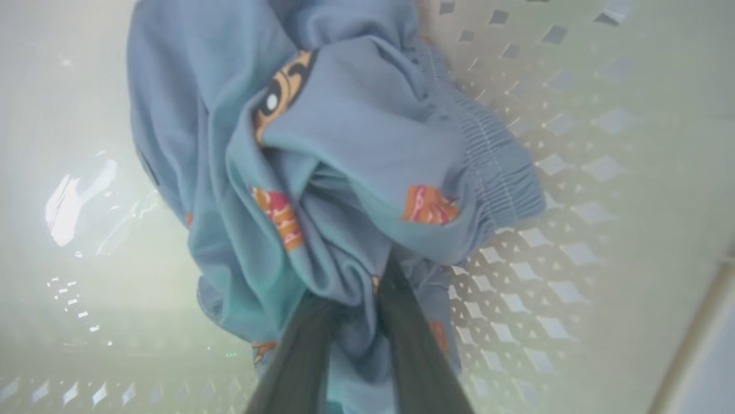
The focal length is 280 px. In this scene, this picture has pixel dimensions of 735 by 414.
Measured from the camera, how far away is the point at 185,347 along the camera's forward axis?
14.4 cm

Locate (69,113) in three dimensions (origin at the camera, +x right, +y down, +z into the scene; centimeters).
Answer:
(-12.7, -3.8, 11.3)

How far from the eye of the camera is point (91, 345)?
0.132 metres

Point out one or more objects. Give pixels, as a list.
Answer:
- clothes (344, 172)

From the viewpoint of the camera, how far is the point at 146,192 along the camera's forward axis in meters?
0.127

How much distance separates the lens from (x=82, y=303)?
13.0cm

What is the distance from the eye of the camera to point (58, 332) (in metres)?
0.128

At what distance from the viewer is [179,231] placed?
0.439ft

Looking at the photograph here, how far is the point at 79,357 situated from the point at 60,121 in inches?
4.40

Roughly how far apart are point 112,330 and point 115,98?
4.41 inches

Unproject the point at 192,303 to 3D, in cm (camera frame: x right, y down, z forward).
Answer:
(-9.0, 5.2, 14.3)

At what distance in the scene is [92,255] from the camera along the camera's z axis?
12.8cm

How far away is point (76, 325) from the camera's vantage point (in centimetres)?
13.0
